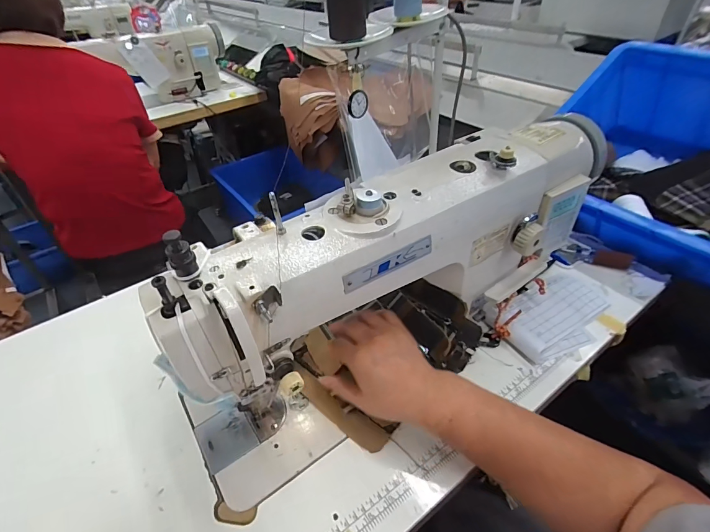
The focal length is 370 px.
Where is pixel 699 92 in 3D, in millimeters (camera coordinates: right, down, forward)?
(624, -314, 675)

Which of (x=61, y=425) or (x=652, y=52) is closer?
(x=61, y=425)

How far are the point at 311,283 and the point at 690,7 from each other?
190.6cm

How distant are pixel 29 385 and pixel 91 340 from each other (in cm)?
9.4

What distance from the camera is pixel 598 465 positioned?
0.334 m

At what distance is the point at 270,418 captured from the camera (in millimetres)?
444

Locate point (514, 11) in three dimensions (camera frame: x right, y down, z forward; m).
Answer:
(0.718, -1.144, 1.680)

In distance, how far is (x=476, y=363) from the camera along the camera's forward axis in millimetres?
476

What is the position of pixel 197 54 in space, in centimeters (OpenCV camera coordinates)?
(-55.2, -74.4, 131.8)

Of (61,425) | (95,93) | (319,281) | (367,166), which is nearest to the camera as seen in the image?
(319,281)

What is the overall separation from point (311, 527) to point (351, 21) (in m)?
0.582

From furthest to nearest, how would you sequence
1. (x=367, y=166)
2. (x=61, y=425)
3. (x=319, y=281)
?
(x=367, y=166) > (x=61, y=425) > (x=319, y=281)

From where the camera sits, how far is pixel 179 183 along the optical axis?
1.382 metres

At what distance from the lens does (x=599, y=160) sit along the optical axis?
504 millimetres

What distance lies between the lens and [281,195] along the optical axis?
5.336 ft

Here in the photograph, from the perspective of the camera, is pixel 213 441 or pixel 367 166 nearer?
pixel 213 441

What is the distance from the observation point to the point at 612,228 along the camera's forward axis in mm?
610

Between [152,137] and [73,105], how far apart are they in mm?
185

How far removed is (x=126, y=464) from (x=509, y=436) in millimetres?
404

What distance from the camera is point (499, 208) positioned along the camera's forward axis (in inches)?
16.94

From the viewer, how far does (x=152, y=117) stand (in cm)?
123.1

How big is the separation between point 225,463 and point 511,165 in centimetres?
44.9

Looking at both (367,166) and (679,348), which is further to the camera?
(679,348)
